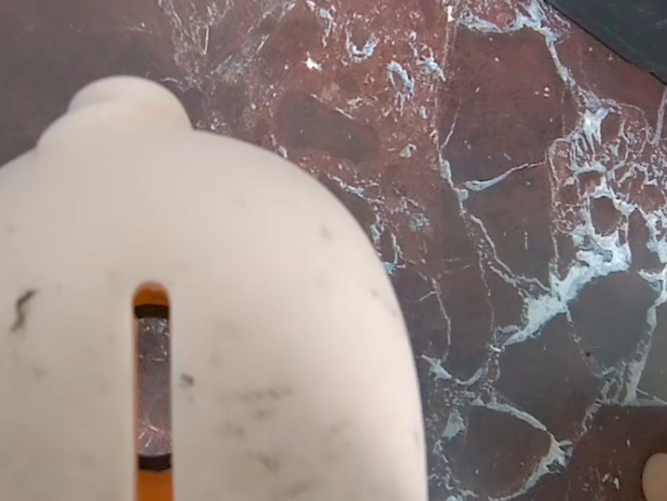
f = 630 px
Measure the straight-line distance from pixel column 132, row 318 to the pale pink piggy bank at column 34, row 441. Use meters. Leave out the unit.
0.020
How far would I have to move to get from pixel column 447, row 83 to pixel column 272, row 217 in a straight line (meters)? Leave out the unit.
0.235
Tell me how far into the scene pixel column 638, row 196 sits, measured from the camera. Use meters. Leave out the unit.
0.411
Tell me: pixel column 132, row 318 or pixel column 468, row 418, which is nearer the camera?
pixel column 132, row 318
